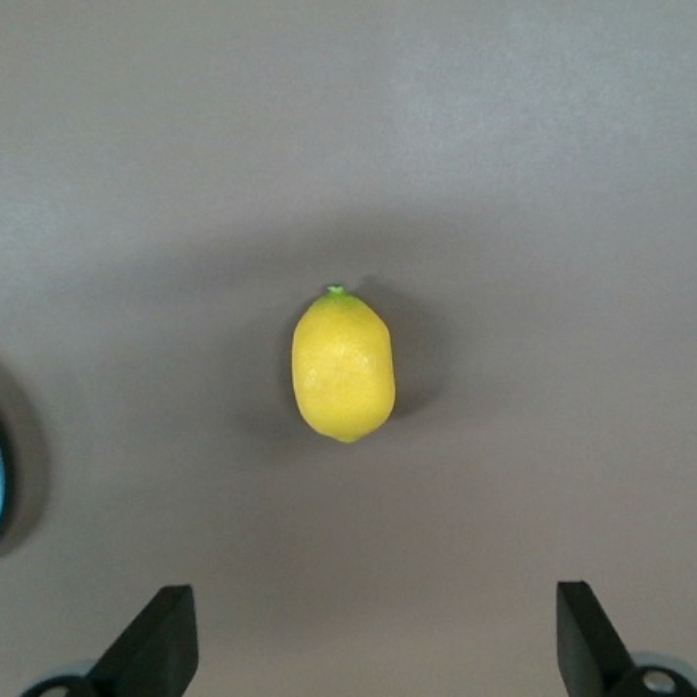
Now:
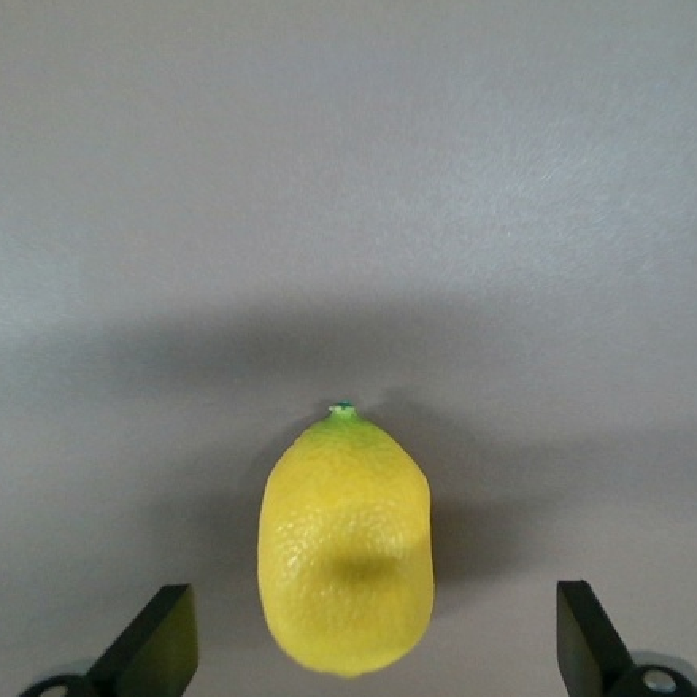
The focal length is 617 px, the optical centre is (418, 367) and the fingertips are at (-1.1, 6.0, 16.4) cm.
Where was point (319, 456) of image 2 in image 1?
[323, 314]
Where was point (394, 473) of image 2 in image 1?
[367, 322]
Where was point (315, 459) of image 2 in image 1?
[321, 316]
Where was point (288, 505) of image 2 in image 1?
[307, 341]
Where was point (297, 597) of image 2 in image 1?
[315, 390]
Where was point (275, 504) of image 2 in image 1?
[300, 340]
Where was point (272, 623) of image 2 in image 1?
[300, 405]
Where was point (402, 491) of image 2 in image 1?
[372, 332]
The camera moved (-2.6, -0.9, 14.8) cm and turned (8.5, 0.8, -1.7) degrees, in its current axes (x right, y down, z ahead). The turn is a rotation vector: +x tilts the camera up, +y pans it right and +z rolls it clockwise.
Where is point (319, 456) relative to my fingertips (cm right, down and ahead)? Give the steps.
In image 1: (323, 314)
Lens distortion: small
Corrected for the turn = (323, 314) rotated by (-8.5, -0.8, 1.7) degrees = (315, 403)
Shift in y = 403 - 456 = -53 px
Pixels from centre = 403 - 367 = 36 px
Depth = (focal length × move down - pixels from centre × move ahead) / shift = (617 × (-0.9) - 36 × 14.8) / (-53) = (-555.3 - 532.8) / (-53) = -1088.1 / (-53) = 20.5 cm
Right of the camera = (x - centre x) × depth / focal length = (319 - 418) × 20.5 / 617 = -3.3 cm
Down from the camera = (y - centre y) × depth / focal length = (456 - 367) × 20.5 / 617 = 3.0 cm
From the fingertips = (right, down, depth) - fingertips = (-3.3, 3.0, 20.5) - (-1.1, 6.0, 16.4) = (-2.2, -3.0, 4.1) cm
Between the fingers? no
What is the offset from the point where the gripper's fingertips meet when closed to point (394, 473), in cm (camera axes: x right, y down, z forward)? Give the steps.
In image 1: (367, 322)
Lens distortion: small
Corrected for the turn = (367, 322) rotated by (-8.5, -0.8, 1.7) degrees = (358, 412)
Shift in y = 412 - 473 = -61 px
Pixels from centre = 412 - 367 = 45 px
Depth = (focal length × move down - pixels from centre × move ahead) / shift = (617 × (-0.9) - 45 × 14.8) / (-61) = (-555.3 - 666) / (-61) = -1221.3 / (-61) = 20.0 cm
Right of the camera = (x - centre x) × depth / focal length = (394 - 418) × 20.0 / 617 = -0.8 cm
Down from the camera = (y - centre y) × depth / focal length = (473 - 367) × 20.0 / 617 = 3.4 cm
From the fingertips = (right, down, depth) - fingertips = (-0.8, 3.4, 20.0) - (-1.1, 6.0, 16.4) = (0.3, -2.6, 3.6) cm
Between the fingers? no
